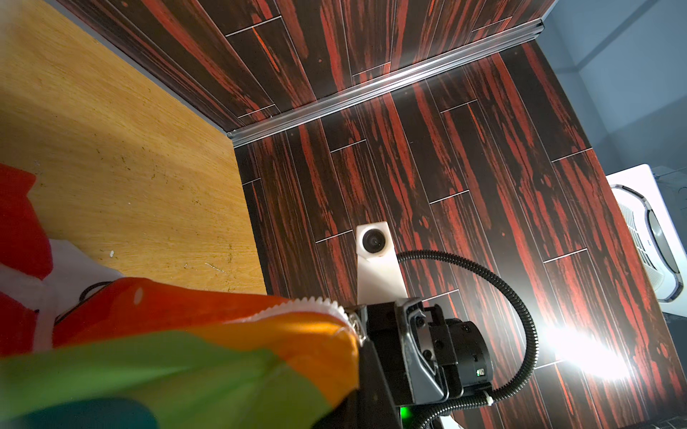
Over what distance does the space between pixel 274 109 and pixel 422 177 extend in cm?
45.7

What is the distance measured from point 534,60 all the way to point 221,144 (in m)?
0.898

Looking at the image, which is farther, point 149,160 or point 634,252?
point 634,252

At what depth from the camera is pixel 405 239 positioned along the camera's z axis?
65.9 centimetres

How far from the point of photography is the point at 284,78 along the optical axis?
1.912 feet

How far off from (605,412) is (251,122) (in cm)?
116.3

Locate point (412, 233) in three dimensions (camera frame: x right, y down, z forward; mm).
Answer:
(159, 37, 659)

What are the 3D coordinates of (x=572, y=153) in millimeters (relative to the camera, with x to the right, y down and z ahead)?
(581, -164, 644)

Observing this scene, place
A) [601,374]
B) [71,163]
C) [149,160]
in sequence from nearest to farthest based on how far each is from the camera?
[71,163]
[149,160]
[601,374]

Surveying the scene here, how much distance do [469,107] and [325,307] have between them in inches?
29.91

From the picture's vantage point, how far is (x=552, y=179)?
0.641m

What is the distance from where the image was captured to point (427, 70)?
698 millimetres

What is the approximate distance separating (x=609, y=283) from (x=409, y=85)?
2.352 feet

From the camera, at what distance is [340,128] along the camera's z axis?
718 mm

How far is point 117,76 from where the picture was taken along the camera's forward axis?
14.72 inches

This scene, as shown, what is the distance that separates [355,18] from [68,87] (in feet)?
1.525

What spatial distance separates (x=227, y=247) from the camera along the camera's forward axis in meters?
0.518

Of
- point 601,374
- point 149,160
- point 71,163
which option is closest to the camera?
point 71,163

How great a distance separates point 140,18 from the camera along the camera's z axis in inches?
14.85

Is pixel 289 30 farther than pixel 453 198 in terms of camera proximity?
No

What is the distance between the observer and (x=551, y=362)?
0.604 m

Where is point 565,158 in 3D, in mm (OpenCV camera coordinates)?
(562, -152, 644)

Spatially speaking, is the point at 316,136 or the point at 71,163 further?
the point at 316,136
